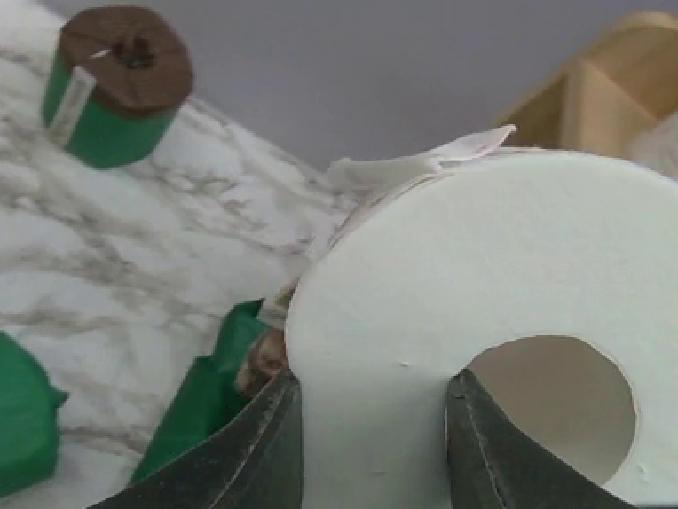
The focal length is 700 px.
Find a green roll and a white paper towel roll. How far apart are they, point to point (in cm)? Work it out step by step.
Green roll: at (119, 84), depth ≈ 59.9 cm
White paper towel roll: at (591, 249), depth ≈ 12.9 cm
Offset in the image plane ≈ 32.8 cm
Depth offset = 59.9 - 12.9 = 47.0 cm
Total distance = sqrt(offset in the image plane^2 + depth offset^2) = sqrt(32.8^2 + 47.0^2) = 57.3 cm
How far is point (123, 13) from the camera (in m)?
0.627
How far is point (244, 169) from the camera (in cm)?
78.2
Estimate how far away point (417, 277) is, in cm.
12.9
